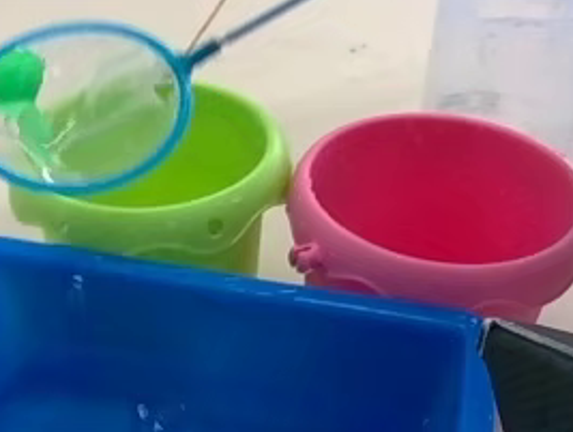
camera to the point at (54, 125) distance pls About 30.2 centimeters
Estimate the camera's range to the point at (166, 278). About 27.3 centimeters
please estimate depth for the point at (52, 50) About 30.8 centimeters
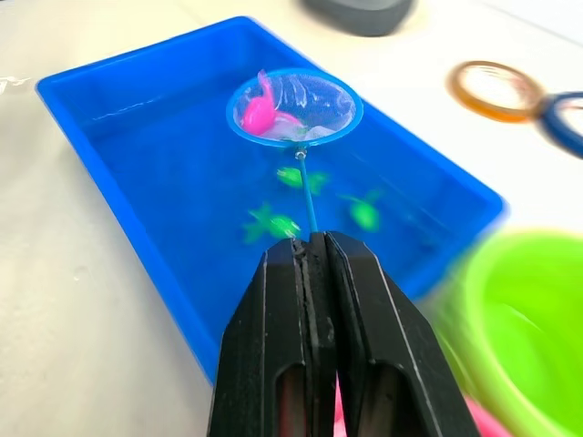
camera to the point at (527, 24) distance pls About 49.6 centimeters
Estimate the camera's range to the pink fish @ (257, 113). About 23.1 centimeters
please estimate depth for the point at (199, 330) About 17.0 centimeters
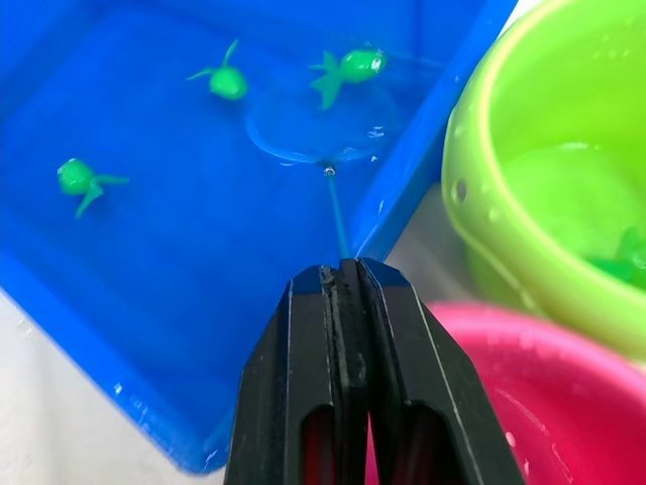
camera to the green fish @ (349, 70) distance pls About 21.1 centimeters
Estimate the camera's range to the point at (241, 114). About 22.4 centimeters
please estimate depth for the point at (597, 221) About 18.3 centimeters
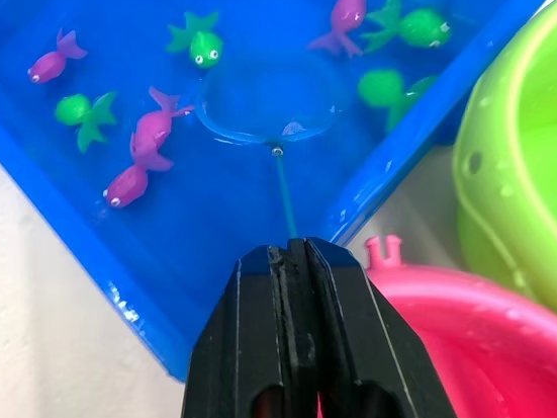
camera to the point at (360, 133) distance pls About 18.6 centimeters
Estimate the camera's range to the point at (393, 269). About 11.5 centimeters
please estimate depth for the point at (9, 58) About 24.0 centimeters
